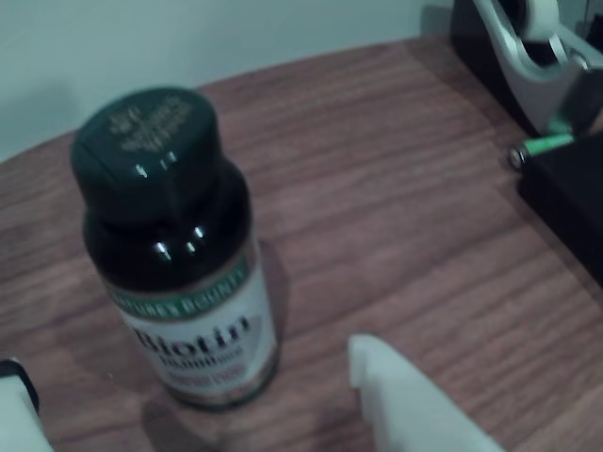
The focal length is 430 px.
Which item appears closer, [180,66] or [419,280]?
[419,280]

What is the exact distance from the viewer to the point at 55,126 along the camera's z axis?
1.078ft

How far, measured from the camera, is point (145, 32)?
30.9 cm

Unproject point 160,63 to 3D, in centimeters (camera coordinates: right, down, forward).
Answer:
(-11.1, -12.7, 33.2)

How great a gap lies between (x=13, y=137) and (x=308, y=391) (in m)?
0.329

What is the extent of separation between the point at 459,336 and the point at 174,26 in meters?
0.303

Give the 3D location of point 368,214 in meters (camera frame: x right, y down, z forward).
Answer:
(0.041, 0.000, 0.231)

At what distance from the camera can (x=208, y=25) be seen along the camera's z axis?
324 millimetres

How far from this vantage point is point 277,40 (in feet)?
1.149

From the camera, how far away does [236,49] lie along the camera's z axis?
1.137ft

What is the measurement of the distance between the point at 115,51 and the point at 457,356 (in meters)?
0.326

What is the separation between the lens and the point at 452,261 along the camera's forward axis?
0.681 ft

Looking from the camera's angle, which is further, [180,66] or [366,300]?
[180,66]

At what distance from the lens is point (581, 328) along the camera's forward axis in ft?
0.571

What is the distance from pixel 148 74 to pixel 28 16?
0.125m

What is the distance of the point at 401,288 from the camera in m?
0.199
